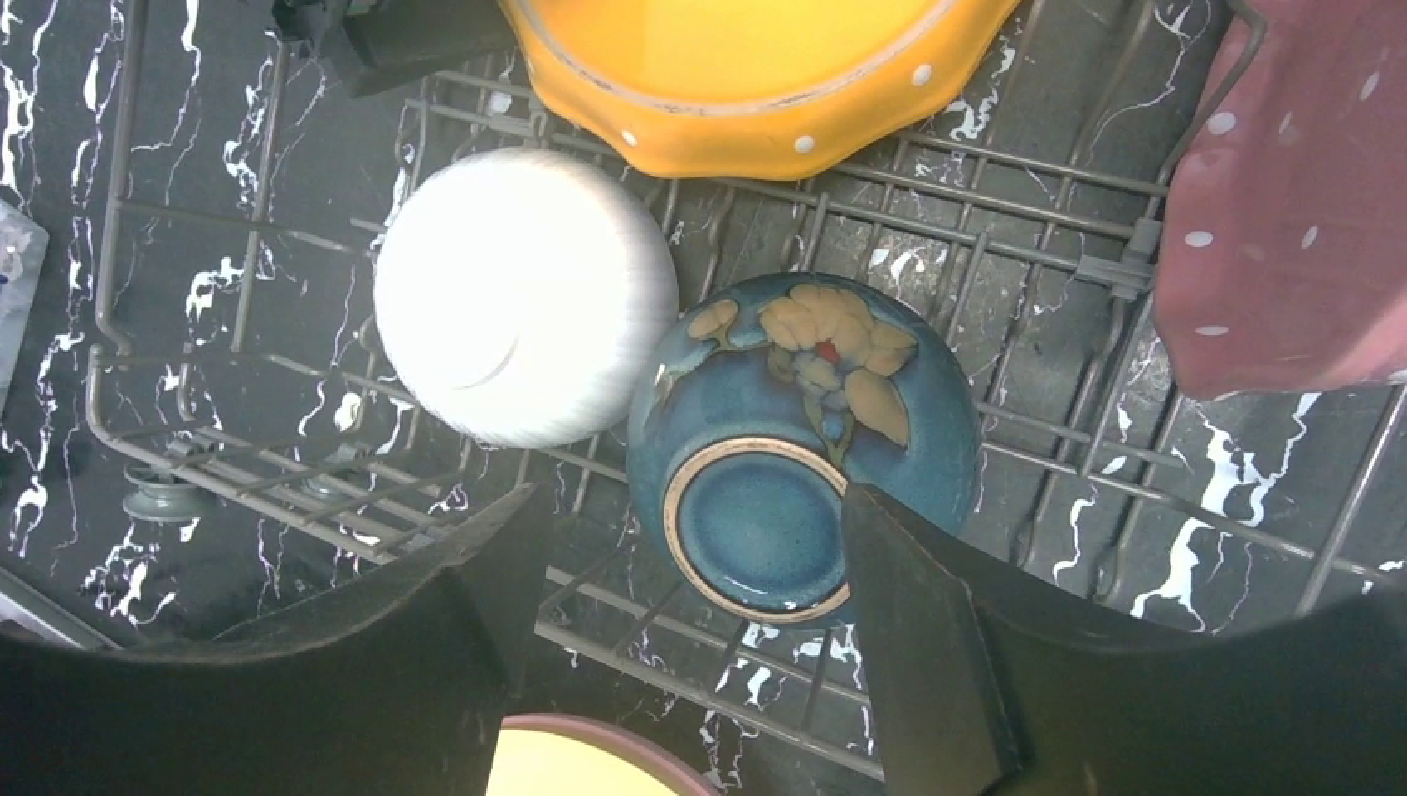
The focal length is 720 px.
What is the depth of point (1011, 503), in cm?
26.7
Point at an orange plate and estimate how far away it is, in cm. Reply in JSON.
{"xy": [725, 87], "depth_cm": 22.0}
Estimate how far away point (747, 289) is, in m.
0.231
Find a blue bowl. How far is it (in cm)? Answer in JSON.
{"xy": [803, 397], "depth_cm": 19.7}
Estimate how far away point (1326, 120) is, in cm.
17.6
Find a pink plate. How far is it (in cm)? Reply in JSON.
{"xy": [1281, 264], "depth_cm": 17.4}
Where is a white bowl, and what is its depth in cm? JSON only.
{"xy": [525, 294], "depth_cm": 22.9}
